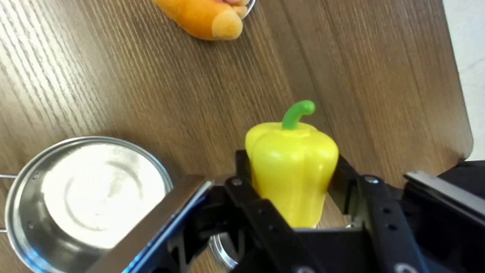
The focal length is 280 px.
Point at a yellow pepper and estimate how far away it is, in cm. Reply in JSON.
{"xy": [292, 151], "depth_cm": 14.6}
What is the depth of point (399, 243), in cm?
7.8
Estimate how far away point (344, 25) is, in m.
0.23
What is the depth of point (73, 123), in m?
0.19
